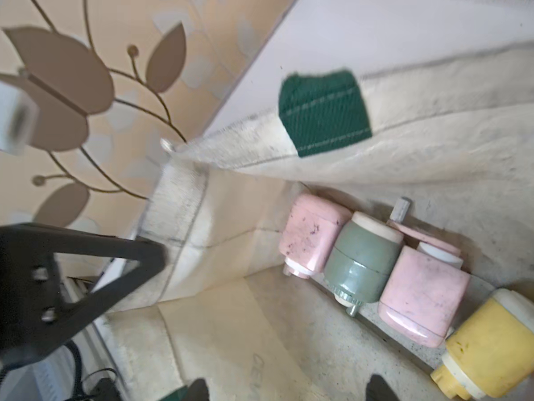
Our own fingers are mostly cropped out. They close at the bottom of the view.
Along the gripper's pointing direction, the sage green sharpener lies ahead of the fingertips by sixteen centimetres.
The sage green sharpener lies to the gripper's right.
